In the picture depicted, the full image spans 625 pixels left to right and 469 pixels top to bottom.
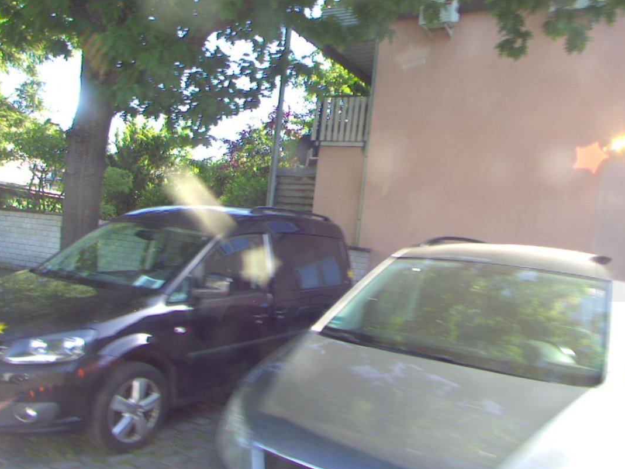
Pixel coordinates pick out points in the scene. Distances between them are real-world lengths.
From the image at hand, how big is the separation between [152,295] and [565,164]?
868 cm

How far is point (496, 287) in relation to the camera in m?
3.27

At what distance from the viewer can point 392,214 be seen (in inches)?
482

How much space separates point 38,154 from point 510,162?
11508 millimetres

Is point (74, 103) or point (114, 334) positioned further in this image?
point (74, 103)

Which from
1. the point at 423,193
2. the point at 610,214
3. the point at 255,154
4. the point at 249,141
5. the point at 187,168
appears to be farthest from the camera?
the point at 187,168

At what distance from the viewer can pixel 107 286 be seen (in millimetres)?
4711

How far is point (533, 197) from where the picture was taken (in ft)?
35.4

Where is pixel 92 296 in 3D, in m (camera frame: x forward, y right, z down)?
(4.19, -1.59, 0.43)

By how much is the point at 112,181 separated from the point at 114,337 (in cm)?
1287

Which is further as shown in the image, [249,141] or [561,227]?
[249,141]

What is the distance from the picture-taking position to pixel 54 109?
19.3 metres

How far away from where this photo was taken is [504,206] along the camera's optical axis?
36.2 feet

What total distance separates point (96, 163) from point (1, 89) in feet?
51.2

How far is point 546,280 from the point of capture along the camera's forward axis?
10.8ft

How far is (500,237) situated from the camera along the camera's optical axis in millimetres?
11054

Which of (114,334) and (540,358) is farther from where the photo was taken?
(114,334)

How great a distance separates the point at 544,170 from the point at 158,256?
770 cm

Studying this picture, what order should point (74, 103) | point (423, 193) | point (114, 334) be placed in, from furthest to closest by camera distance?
1. point (423, 193)
2. point (74, 103)
3. point (114, 334)

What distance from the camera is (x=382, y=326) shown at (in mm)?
3246

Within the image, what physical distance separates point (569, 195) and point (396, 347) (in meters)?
8.65

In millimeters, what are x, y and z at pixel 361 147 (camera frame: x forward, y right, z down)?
(13019, 1098, -1856)

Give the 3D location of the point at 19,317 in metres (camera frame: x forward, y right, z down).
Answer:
(3.86, -1.95, 0.54)
